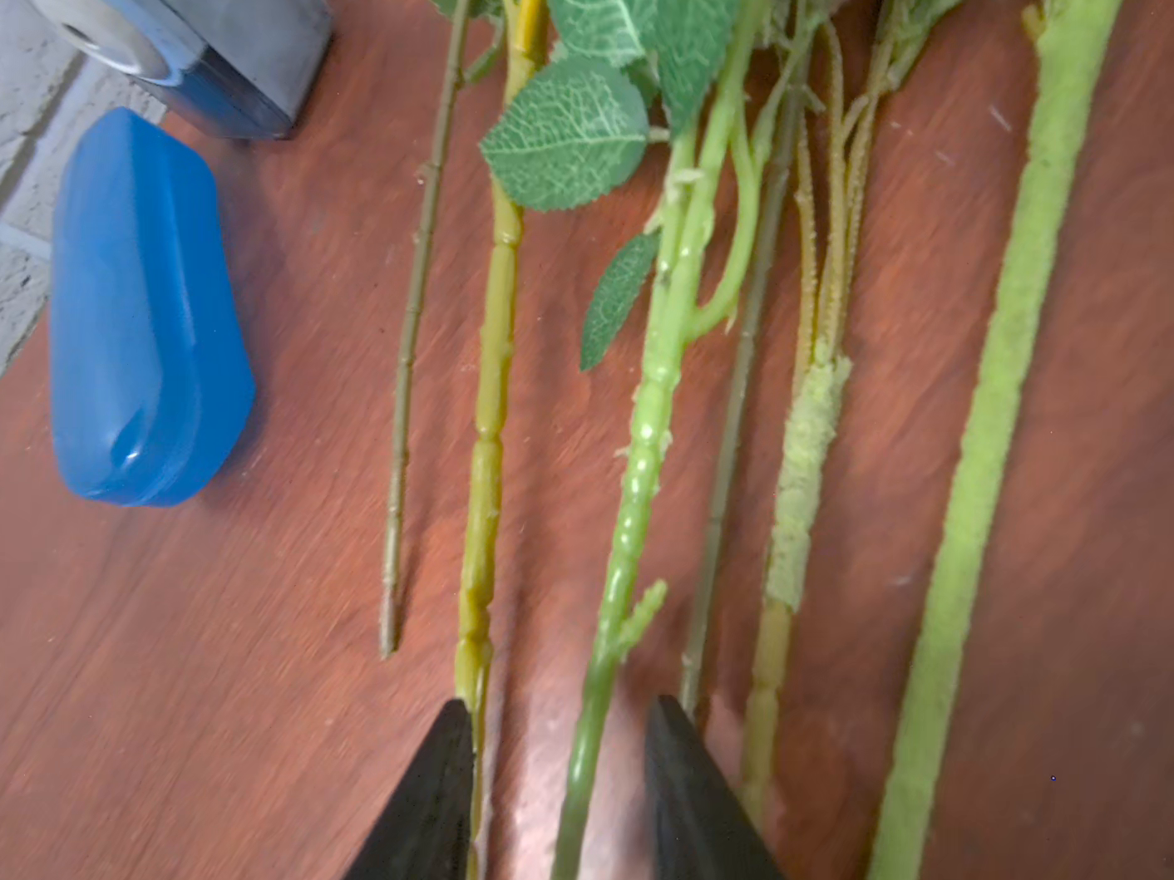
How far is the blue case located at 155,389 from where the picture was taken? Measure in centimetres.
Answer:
In camera coordinates, the blue case located at 155,389 has a depth of 16.8 centimetres.
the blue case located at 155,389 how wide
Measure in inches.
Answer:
Edge to edge, the blue case located at 155,389 spans 2.5 inches.
